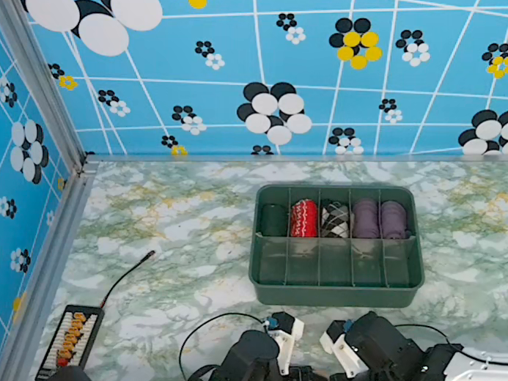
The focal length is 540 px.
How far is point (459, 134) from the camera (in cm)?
122.9
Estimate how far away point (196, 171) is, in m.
1.210
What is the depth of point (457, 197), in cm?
115.6
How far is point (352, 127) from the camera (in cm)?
121.2
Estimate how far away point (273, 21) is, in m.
1.013
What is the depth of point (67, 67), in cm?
107.5
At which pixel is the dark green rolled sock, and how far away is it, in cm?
(274, 217), 105.0 cm
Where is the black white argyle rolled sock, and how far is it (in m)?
(334, 215), 1.044 m
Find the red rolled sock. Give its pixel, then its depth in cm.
(305, 213), 104.9 cm
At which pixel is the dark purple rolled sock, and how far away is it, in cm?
(393, 213), 104.6 cm
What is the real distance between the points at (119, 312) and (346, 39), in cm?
66.9
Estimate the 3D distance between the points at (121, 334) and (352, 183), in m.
0.561
